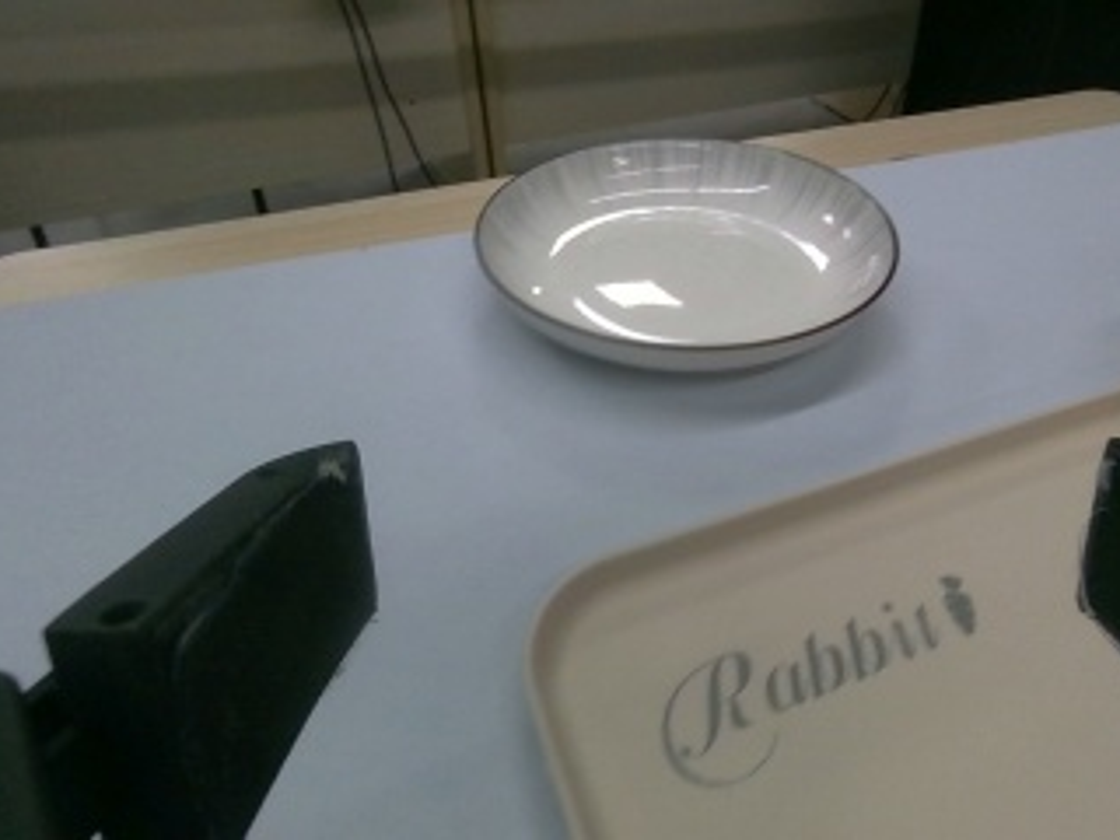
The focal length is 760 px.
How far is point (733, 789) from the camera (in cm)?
18.5
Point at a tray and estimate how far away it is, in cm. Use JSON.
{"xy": [831, 670], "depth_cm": 20.8}
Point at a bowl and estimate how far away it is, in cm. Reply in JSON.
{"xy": [691, 253], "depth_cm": 36.1}
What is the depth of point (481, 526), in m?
0.249
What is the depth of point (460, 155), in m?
1.436
